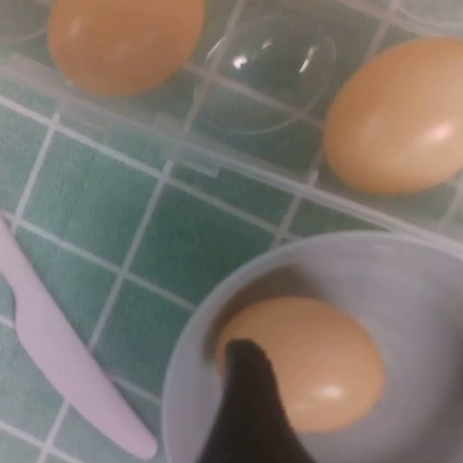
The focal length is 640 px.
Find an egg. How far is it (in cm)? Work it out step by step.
Location: (329, 362)
Edge pixels: (240, 311), (371, 408)
Apparent size = sqrt((371 - 240)**2 + (408 - 311)**2) = 163 px
Real size ~ 5.1 cm
Distance = focal length * real size / apparent size = 640 * 5.1 / 163 = 20.0 cm
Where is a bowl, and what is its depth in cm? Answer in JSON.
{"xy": [435, 319], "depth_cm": 22.5}
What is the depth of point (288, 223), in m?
0.233
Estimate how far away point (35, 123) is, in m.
0.249
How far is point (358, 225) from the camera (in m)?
0.227
